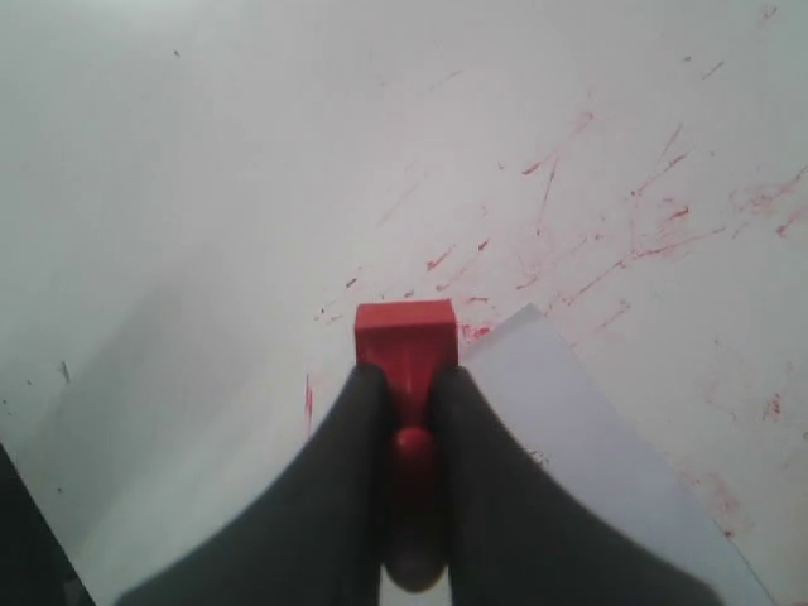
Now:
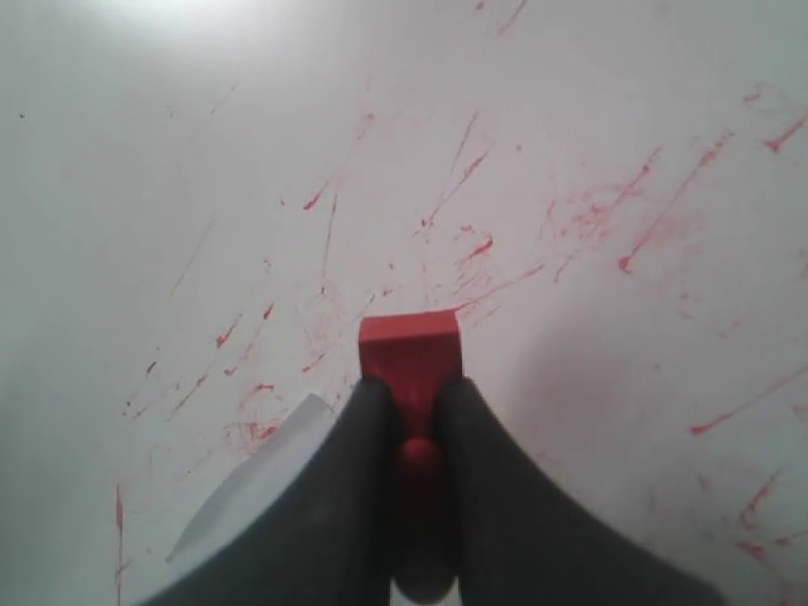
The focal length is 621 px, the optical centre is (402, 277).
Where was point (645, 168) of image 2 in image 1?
[798, 177]
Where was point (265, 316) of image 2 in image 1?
[480, 248]
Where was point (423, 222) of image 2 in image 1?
[632, 193]
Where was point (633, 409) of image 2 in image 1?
[781, 313]
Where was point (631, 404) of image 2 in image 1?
[780, 310]
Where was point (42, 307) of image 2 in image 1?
[203, 228]
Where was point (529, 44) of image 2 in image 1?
[724, 90]
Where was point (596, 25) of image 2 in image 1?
[771, 88]
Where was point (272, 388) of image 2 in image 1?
[485, 300]
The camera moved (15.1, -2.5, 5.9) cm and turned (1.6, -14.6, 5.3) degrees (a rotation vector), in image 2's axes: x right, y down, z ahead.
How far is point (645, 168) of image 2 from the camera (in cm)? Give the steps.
Same point in image 1: (798, 177)
Lens distortion: small
Corrected for the turn = (798, 177) rotated by (-1.6, 14.6, -5.3) degrees = (1053, 121)
Shift in x = 1053 − 645 = 408 px
Pixels from centre = 1053 − 402 = 651 px
Depth = (focal length × move right − pixels from centre × move ahead) ÷ shift = (621 × 15.1 − 651 × 5.9) ÷ 408 = (9377.1 − 3840.9) ÷ 408 = 5536.2 ÷ 408 = 13.6 cm
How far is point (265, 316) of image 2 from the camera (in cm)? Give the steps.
Same point in image 1: (480, 248)
Lens distortion: small
Corrected for the turn = (480, 248) rotated by (-1.6, 14.6, -5.3) degrees = (647, 249)
Shift in x = 647 − 265 = 382 px
Pixels from centre = 647 − 402 = 245 px
Depth = (focal length × move right − pixels from centre × move ahead) ÷ shift = (621 × 15.1 − 245 × 5.9) ÷ 382 = (9377.1 − 1445.5) ÷ 382 = 7931.6 ÷ 382 = 20.8 cm
